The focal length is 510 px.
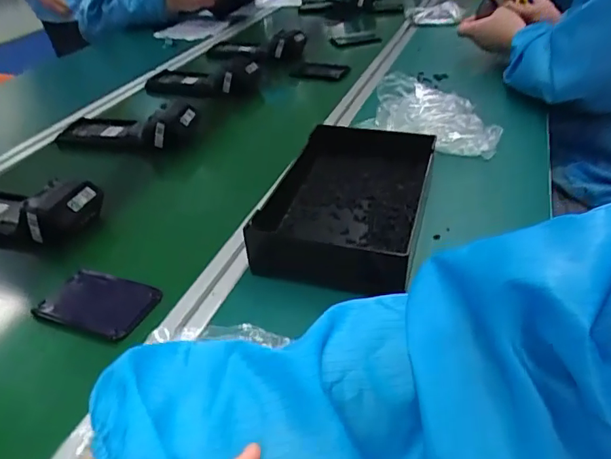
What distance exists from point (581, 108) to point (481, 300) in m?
0.65

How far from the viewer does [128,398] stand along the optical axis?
0.823ft

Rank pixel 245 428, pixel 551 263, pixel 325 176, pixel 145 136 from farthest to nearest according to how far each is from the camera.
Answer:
pixel 145 136 > pixel 325 176 > pixel 245 428 > pixel 551 263

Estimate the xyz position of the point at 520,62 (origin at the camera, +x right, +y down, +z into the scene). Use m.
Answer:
(0.352, -0.272, 0.825)

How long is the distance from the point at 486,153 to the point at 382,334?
0.48m

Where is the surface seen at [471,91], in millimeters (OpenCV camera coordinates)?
(333, -277, 1018)

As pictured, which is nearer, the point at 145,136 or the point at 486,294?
the point at 486,294

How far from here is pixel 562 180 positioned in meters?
0.88

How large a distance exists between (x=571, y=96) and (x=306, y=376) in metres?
0.69

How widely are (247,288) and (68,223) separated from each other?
241 millimetres

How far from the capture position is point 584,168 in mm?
848

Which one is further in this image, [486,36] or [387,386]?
[486,36]

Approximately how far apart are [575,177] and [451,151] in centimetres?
30.8

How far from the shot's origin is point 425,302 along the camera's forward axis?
0.29 m

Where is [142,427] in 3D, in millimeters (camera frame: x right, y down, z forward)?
(-77, 94, 243)

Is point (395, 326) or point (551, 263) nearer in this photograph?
point (551, 263)

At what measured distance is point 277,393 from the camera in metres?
0.27

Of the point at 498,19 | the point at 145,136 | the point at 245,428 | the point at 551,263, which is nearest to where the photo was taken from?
the point at 551,263

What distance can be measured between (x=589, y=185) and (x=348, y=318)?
0.72 m

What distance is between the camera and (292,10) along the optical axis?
153.1 cm

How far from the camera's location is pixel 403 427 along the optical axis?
0.29 metres

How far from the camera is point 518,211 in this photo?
2.811 ft

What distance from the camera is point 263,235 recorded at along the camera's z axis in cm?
49.3
